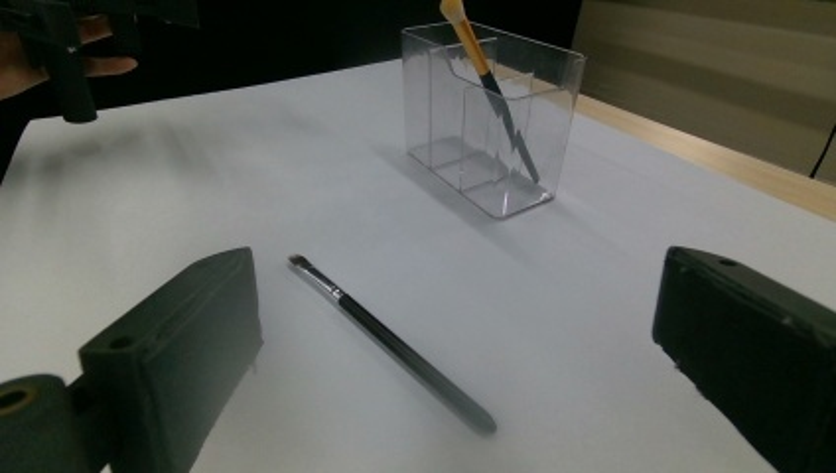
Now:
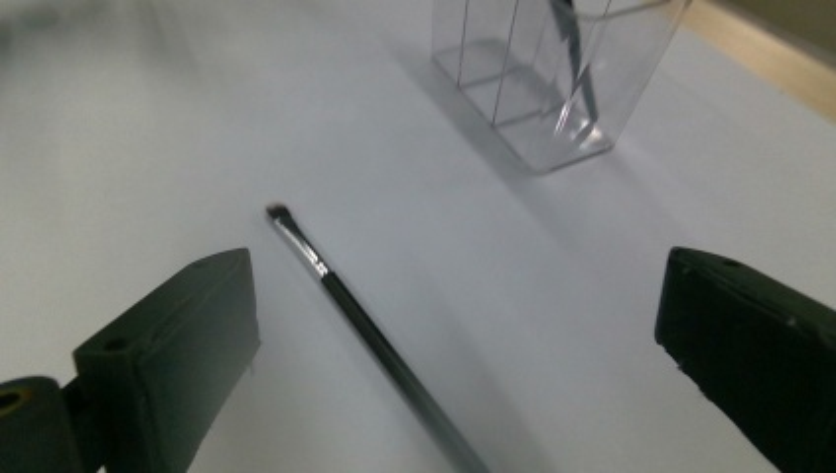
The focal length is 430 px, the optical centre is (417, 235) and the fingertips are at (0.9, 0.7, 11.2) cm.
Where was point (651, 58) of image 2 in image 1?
[566, 129]
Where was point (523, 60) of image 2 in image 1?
[477, 148]
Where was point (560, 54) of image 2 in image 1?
[500, 130]
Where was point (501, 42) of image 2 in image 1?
[458, 137]
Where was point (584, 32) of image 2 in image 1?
[513, 109]
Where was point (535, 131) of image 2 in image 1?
[492, 192]
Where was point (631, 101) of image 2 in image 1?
[560, 163]
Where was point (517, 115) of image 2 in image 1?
[477, 183]
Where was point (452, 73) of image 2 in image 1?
[424, 161]
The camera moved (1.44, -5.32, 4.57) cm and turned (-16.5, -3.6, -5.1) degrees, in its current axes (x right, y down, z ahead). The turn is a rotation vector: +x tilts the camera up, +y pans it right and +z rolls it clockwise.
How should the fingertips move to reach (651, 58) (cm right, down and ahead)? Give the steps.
Same point in image 1: (566, 129)
Lens distortion: small
With the camera's turn undone = (566, 129) rotated by (16.5, 3.6, 5.1) degrees = (634, -4)
Parallax in y = -4 - 58 = -62 px
Pixels from centre = -4 - 235 = -239 px
Depth = (focal length × move down - pixels from centre × move ahead) / parallax = (430 × (-5.32) - (-239) × 4.57) / (-62) = (-2287.6 - (-1092.23)) / (-62) = -1195.37 / (-62) = 19.3 cm
Right of the camera ≈ 10.6 cm
Down from the camera ≈ -8.1 cm
Offset = (right, down, depth) - fingertips = (10.6, -8.1, 19.3) - (0.9, 0.7, 11.2) = (9.7, -8.8, 8.1) cm
Would closing now pinch that exact spot? no
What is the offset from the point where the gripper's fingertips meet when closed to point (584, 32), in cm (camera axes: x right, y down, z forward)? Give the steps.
Same point in image 1: (513, 109)
Lens distortion: small
With the camera's turn undone = (513, 109) rotated by (16.5, 3.6, 5.1) degrees = (576, -34)
Parallax in y = -34 - 32 = -66 px
Pixels from centre = -34 - 235 = -269 px
Depth = (focal length × move down - pixels from centre × move ahead) / parallax = (430 × (-5.32) - (-269) × 4.57) / (-66) = (-2287.6 - (-1229.33)) / (-66) = -1058.27 / (-66) = 16.0 cm
Right of the camera = (x - centre x) × depth / focal length = (584 - 417) × 16.0 / 430 = 6.2 cm
Down from the camera = (y - centre y) × depth / focal length = (32 - 235) × 16.0 / 430 = -7.6 cm
Offset = (right, down, depth) - fingertips = (6.2, -7.6, 16.0) - (0.9, 0.7, 11.2) = (5.3, -8.3, 4.8) cm
Would closing now pinch that exact spot? no
